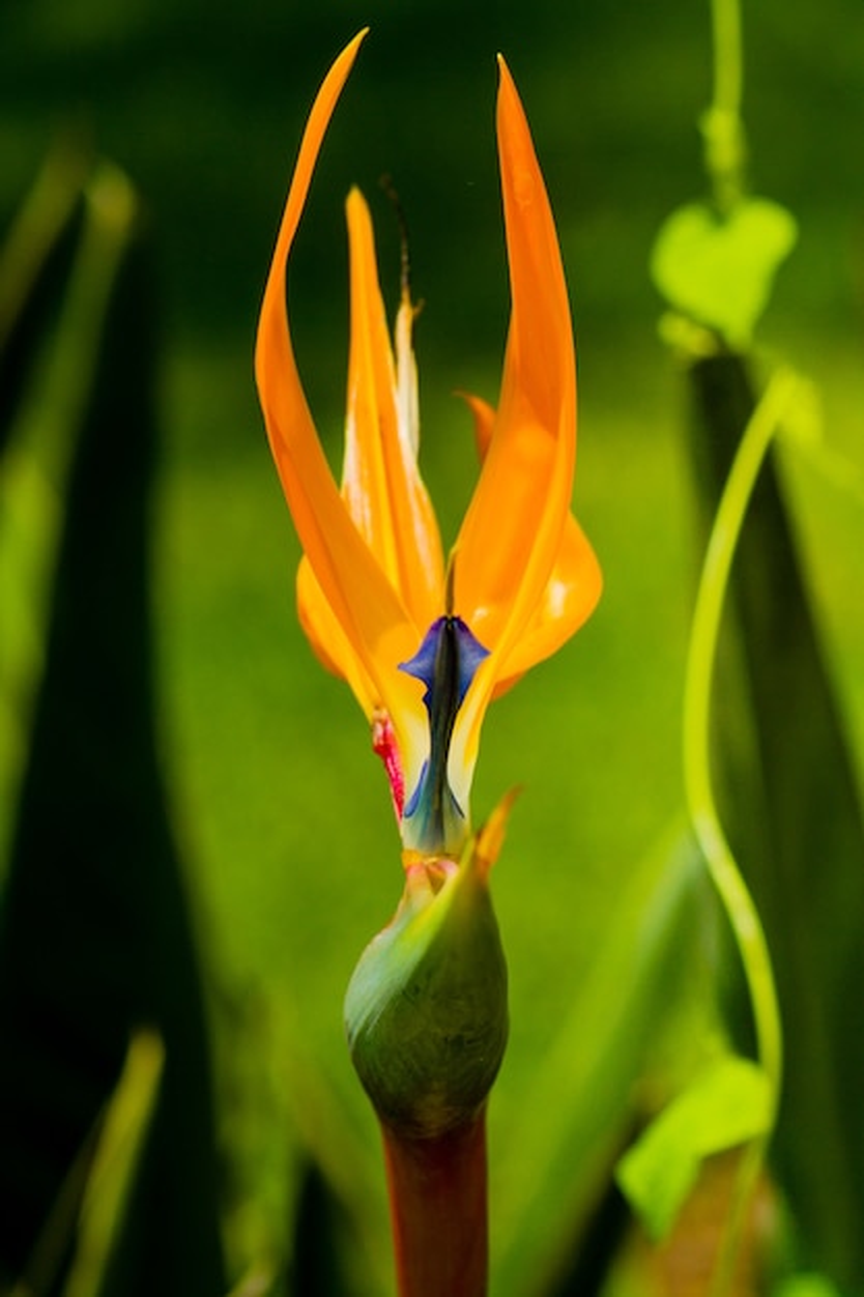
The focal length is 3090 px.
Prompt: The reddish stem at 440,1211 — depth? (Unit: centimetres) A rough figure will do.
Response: 44 cm

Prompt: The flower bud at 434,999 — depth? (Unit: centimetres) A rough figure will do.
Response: 42 cm

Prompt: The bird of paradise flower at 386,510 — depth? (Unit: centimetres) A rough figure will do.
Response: 47 cm

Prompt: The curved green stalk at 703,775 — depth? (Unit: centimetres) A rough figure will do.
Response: 58 cm

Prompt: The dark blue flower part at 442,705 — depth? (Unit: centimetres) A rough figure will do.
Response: 44 cm

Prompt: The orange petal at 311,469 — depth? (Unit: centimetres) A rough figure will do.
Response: 43 cm

